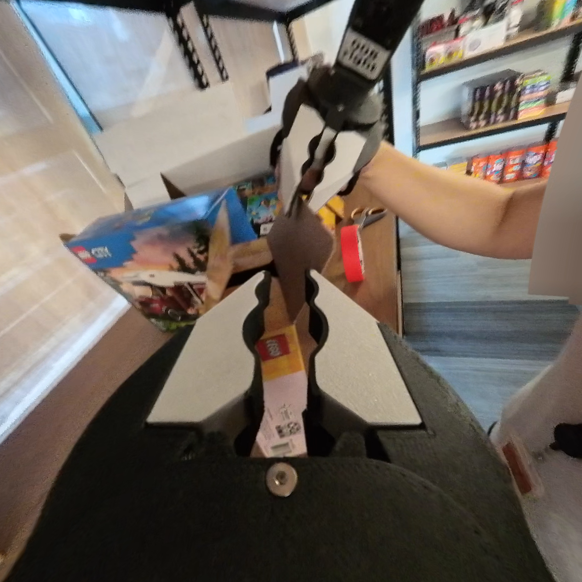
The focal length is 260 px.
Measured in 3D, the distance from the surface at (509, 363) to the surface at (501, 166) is 2.08 metres.
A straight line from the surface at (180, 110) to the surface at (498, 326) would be 1.90 metres long.
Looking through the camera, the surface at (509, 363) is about 1.41 metres away.
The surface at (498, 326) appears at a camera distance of 1.59 metres.
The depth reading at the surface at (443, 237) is 0.37 metres.
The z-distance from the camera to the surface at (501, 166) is 2.52 metres.
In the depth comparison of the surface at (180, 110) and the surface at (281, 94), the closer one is the surface at (180, 110).
